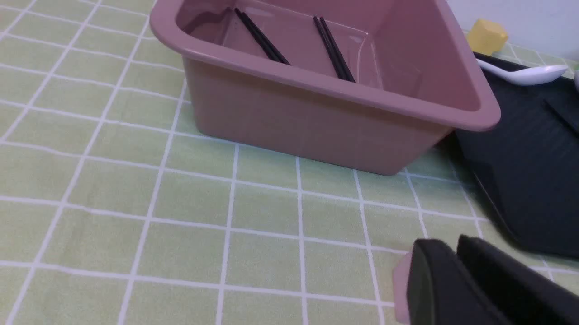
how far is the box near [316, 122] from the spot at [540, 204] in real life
Looks like 22.3 centimetres.
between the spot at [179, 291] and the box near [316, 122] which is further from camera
I'd go with the box near [316, 122].
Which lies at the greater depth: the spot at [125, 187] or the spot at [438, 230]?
The spot at [438, 230], by depth.
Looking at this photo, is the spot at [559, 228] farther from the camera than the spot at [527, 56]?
no
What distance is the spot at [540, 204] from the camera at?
Somewhere near 35.7 centimetres.
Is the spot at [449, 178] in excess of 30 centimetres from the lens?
yes
